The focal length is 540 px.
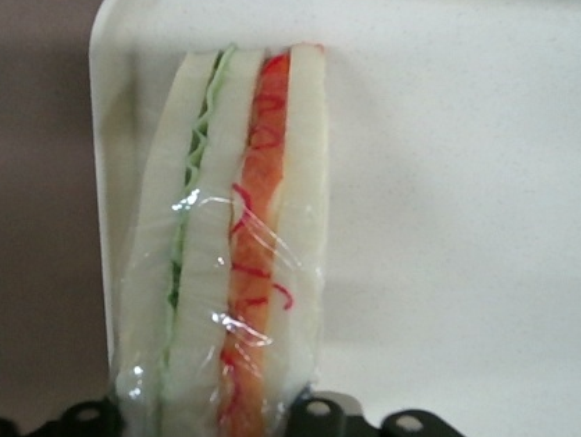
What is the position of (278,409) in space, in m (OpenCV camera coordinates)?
(-0.003, 0.042, 0.121)

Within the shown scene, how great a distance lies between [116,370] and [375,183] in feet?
0.37

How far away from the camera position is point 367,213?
20.5cm

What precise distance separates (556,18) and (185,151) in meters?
0.13

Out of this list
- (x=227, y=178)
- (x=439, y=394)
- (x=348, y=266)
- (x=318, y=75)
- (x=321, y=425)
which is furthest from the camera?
(x=439, y=394)

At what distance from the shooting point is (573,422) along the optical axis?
0.24 m

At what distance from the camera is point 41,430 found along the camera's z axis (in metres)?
0.12

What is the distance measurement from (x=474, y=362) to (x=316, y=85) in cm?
13.6

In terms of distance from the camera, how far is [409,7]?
7.04 inches

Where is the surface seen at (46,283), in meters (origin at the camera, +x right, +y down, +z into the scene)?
(-0.101, 0.027, 0.223)

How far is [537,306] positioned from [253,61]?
0.15 meters

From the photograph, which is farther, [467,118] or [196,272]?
[467,118]

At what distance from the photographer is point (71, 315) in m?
0.23

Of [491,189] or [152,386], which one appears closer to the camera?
[152,386]

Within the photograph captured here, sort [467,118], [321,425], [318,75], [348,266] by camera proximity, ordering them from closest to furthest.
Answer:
1. [321,425]
2. [318,75]
3. [467,118]
4. [348,266]

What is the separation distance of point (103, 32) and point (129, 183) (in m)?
0.06

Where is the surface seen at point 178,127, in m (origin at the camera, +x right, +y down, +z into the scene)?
(-0.032, -0.026, 0.153)

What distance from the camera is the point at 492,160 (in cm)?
19.7

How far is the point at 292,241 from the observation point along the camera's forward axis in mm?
134

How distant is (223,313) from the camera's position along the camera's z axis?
126 mm

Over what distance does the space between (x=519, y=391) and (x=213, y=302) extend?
0.540 ft

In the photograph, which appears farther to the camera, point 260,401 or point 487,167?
point 487,167

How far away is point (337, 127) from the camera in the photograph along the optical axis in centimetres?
19.4
